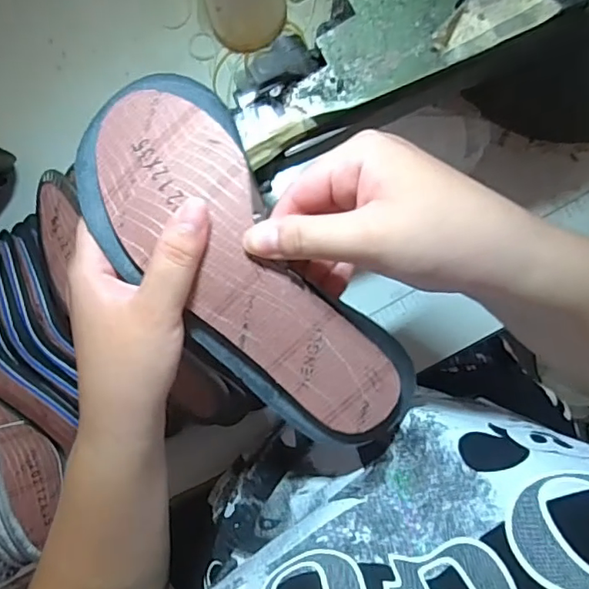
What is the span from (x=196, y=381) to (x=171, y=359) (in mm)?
149

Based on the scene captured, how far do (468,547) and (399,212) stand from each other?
0.146 meters

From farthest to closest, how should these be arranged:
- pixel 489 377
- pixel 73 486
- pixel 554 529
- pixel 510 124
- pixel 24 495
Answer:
pixel 489 377, pixel 510 124, pixel 24 495, pixel 73 486, pixel 554 529

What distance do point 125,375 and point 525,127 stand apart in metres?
0.382

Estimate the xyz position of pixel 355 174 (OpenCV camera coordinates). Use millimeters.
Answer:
(26, -55, 255)

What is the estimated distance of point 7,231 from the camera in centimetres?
44.8

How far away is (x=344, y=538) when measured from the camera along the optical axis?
0.823 feet

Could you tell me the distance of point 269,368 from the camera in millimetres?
291

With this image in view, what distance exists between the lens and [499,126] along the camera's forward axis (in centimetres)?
47.7

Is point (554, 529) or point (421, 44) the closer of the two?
point (554, 529)

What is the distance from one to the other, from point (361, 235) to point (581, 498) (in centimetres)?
13.6

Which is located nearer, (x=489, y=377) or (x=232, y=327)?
(x=232, y=327)

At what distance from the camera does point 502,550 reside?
0.223 m

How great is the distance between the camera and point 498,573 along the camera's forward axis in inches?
8.65

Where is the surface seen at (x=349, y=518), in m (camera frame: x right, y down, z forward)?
(0.026, 0.110, 0.264)

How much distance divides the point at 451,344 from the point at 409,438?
0.580 feet

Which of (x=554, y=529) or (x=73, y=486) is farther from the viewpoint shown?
(x=73, y=486)

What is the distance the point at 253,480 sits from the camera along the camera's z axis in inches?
14.49

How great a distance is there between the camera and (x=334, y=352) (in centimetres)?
29.3

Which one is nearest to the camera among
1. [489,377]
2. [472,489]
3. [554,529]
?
[554,529]

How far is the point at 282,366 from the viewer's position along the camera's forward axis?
0.958ft

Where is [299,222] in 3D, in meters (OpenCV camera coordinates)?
(0.000, -0.034, 0.258)

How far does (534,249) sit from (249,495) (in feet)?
0.784
